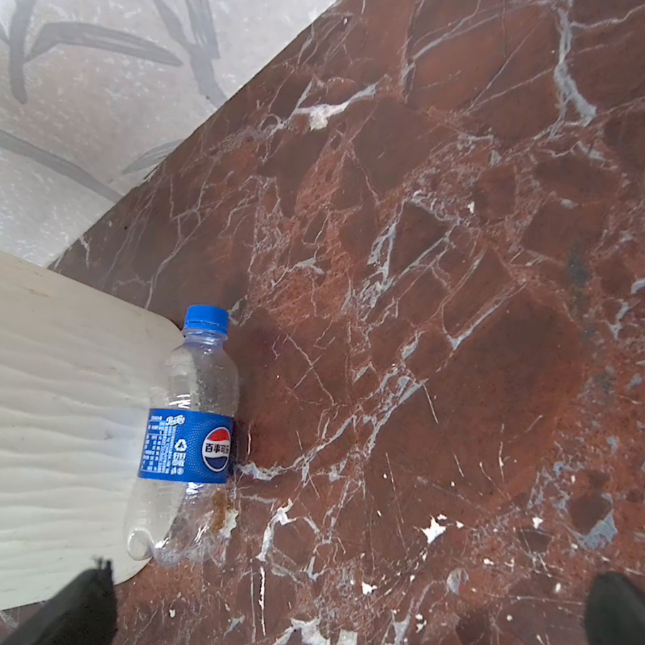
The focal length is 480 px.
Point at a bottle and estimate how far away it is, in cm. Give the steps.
Pixel: (178, 503)
Edges: (165, 563), (223, 309)
Size in pixels = sqrt((223 - 165)**2 + (563 - 309)**2) = 261 px
Real size ~ 18.5 cm
Distance = focal length * real size / size in pixels = 480 * 18.5 / 261 = 34.0 cm
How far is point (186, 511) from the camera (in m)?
0.36
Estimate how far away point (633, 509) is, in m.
0.19
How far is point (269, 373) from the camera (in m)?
0.34
